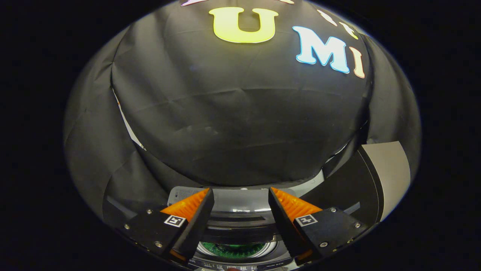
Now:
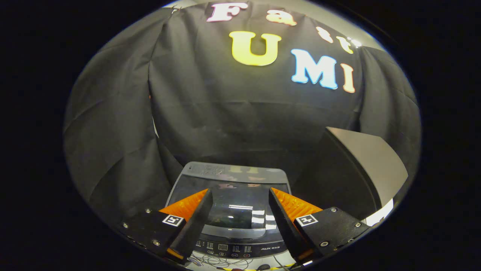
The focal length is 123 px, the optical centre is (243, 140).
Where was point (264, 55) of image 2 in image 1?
[258, 31]
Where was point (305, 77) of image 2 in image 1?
[312, 58]
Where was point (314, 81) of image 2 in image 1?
[323, 63]
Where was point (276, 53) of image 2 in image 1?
[274, 29]
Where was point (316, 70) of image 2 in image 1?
[325, 51]
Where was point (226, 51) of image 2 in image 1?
[206, 30]
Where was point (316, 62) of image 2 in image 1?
[324, 42]
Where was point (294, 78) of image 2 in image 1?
[299, 58]
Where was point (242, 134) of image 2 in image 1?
[238, 129]
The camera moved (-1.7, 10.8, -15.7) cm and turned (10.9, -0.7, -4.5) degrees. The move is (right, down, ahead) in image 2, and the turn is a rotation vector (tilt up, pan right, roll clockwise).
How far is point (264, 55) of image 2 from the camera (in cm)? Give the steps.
Match in image 1: (258, 31)
Lens distortion: too large to triangulate
Estimated depth ≈ 58.4 cm
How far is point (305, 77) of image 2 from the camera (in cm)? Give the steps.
Match in image 1: (312, 58)
Lens distortion: too large to triangulate
Estimated depth ≈ 64.5 cm
